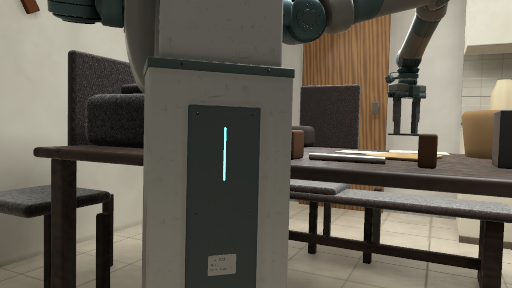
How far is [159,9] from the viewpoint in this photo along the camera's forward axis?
0.577 metres

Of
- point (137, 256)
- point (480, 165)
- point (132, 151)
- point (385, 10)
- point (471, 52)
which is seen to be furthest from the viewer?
point (471, 52)

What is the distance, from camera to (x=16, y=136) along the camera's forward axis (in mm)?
2224

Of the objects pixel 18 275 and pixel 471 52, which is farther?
pixel 471 52

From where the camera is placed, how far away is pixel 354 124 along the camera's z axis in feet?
9.099

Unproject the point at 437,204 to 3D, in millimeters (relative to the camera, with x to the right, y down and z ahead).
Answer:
(968, 323, 2022)

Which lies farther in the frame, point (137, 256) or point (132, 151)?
point (137, 256)

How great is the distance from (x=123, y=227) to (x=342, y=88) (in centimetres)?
201.9

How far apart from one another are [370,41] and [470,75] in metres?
0.979

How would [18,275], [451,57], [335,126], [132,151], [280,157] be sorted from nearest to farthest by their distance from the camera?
[280,157] → [132,151] → [18,275] → [335,126] → [451,57]

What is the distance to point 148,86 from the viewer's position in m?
0.561

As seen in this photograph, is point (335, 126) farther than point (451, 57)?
No

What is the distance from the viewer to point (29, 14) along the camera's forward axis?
2.264 metres

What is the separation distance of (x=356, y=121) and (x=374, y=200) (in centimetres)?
81.5

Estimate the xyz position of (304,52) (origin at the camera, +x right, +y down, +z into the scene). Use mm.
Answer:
(530, -1000, 4141)

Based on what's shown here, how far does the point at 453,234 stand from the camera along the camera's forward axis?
10.211ft

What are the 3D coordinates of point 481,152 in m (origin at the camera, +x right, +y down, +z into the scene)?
(0.838, 0.032, 1.408)

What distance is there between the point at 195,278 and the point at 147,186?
0.163m

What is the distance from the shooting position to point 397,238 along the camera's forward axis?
2.956 m

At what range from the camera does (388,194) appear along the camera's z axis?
2.303 meters

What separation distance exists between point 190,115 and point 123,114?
1.017 meters

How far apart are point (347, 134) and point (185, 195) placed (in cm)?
235.4

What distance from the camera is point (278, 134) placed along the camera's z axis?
62.9cm
